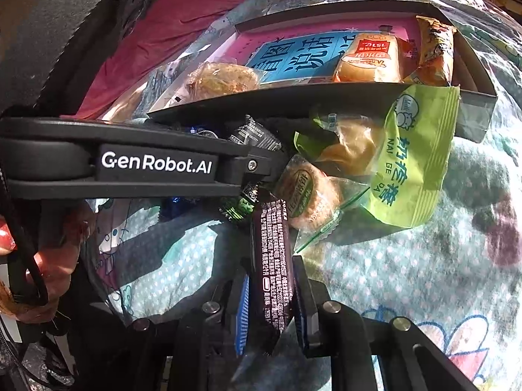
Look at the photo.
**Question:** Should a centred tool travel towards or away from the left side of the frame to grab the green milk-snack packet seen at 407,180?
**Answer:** away from

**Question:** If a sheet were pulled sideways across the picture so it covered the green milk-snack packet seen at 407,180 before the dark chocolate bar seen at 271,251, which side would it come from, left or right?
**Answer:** right

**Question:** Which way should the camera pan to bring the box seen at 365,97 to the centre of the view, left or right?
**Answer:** right

